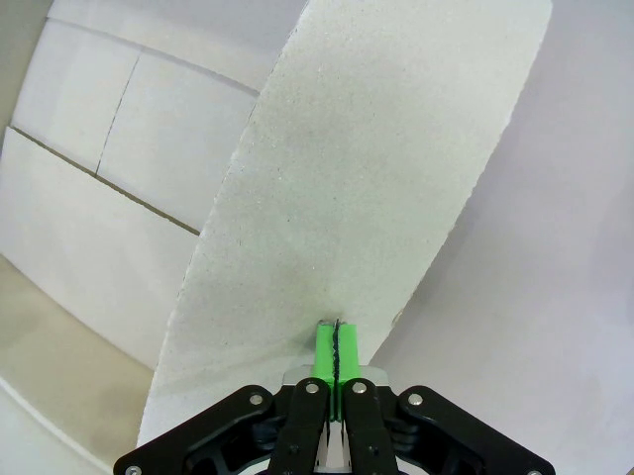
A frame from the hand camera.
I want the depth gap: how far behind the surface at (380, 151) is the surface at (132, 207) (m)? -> Around 0.095m deeper.
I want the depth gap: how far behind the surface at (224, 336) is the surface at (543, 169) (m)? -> Around 0.050m deeper.
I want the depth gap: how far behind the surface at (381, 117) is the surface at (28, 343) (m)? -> Around 0.079m deeper.
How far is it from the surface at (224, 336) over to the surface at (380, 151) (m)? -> Around 0.092m, point to point.
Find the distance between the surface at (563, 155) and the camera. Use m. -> Its depth is about 0.182m.
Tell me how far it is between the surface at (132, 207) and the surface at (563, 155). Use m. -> It comes to 0.281m.
